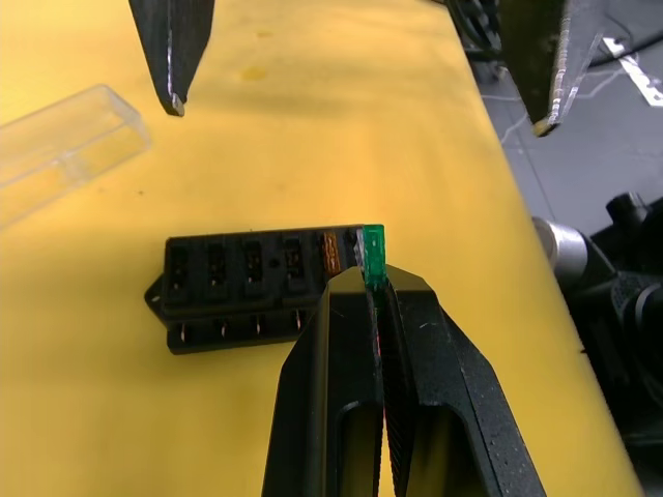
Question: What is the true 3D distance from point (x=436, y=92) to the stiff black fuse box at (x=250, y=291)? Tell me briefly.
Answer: My estimate is 21.9 cm.

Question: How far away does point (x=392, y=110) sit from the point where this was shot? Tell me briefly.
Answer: Looks like 27.8 cm.

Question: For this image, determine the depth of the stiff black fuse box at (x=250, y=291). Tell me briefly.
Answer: Estimated at 15.4 cm.

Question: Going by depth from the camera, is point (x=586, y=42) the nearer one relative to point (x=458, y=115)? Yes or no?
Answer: Yes.

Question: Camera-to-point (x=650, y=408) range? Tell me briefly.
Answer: Maybe 28.3 cm.

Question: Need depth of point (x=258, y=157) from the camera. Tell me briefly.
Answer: Depth: 23.7 cm.

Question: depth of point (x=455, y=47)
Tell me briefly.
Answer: It's 33.7 cm away.

